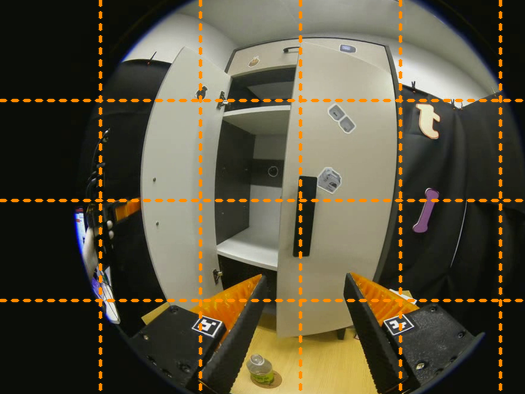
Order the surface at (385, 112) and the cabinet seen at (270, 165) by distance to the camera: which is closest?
The surface at (385, 112).
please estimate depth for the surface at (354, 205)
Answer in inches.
Around 12.1 inches.
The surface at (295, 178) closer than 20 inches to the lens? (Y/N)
Y.
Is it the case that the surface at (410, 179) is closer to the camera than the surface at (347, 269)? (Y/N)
N.
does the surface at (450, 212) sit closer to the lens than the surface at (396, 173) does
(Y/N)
N.
